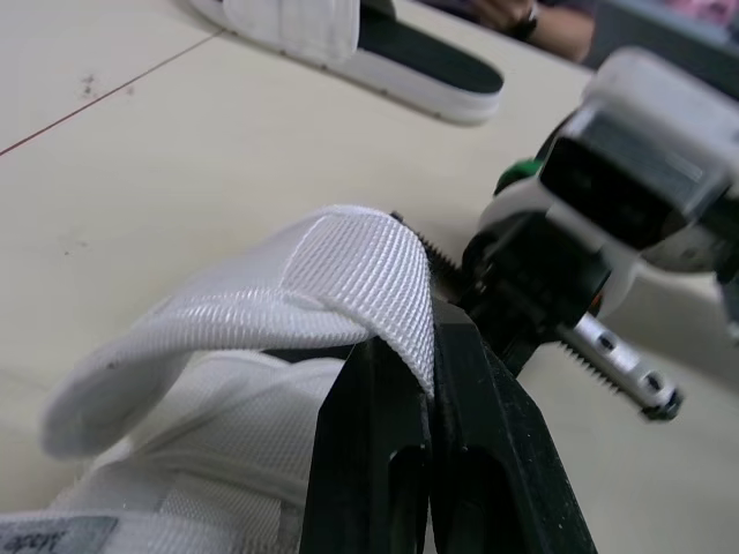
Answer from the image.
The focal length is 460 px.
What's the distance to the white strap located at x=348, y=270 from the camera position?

0.070 m.

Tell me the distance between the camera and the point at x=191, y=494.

0.093 m.

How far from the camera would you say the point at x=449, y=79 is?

0.341 m.

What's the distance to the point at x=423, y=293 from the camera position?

0.076 m.

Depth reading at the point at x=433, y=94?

0.343 m.

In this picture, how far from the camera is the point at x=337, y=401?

0.063 m.

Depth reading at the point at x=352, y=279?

0.069 m.

